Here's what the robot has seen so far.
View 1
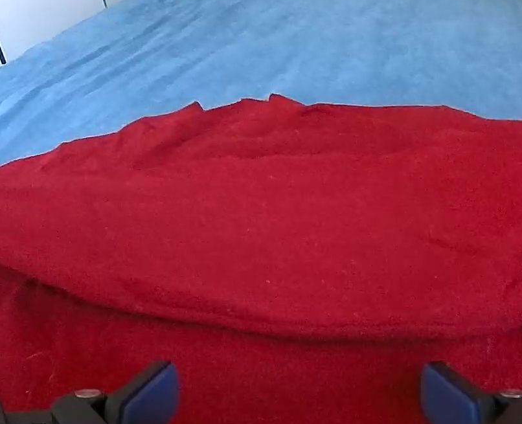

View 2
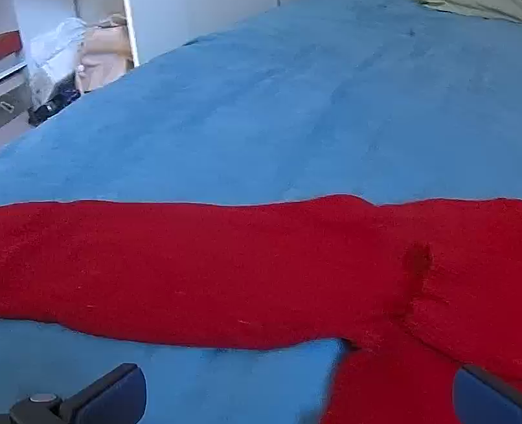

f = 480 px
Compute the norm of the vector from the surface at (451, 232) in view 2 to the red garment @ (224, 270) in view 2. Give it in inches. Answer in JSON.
{"answer_in": 6.8}
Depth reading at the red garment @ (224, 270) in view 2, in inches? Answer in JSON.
{"answer_in": 12.5}
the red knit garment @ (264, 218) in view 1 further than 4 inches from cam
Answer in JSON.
{"answer": true}
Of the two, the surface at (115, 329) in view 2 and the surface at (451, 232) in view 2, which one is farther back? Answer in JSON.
{"answer": "surface at (451, 232) in view 2"}
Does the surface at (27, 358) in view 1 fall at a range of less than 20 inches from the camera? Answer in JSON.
{"answer": true}
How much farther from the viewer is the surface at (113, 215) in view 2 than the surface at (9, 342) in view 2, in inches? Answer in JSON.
{"answer_in": 4.4}
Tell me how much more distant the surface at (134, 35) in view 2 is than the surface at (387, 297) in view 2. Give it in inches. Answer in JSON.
{"answer_in": 25.3}
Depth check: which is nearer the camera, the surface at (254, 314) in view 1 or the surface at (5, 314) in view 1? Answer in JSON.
{"answer": "surface at (254, 314) in view 1"}
